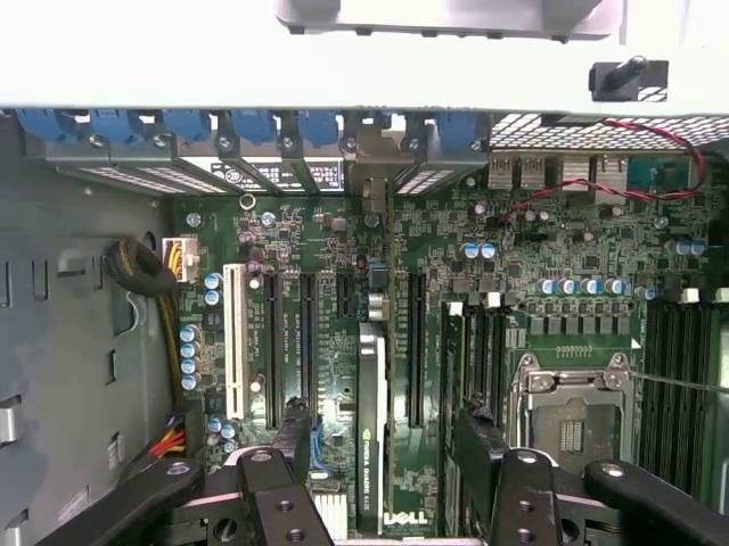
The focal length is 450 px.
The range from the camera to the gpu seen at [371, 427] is 194 mm.
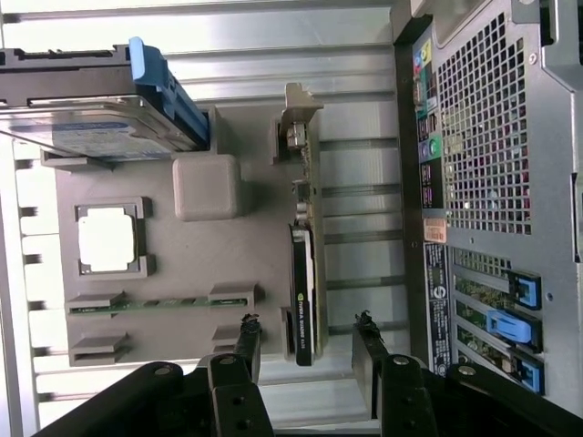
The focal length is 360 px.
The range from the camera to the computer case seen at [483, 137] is 201 mm.
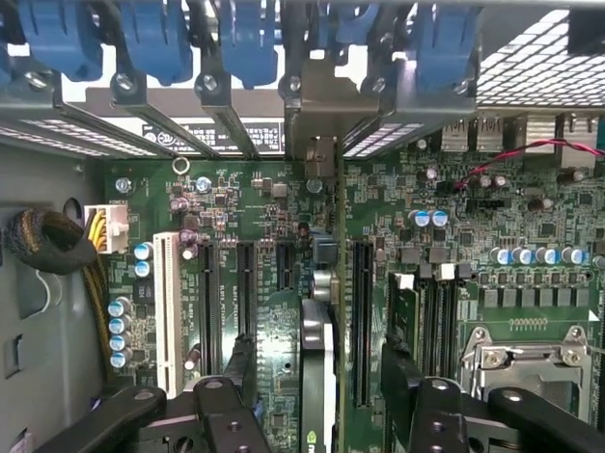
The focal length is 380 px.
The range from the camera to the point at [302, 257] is 204 mm.
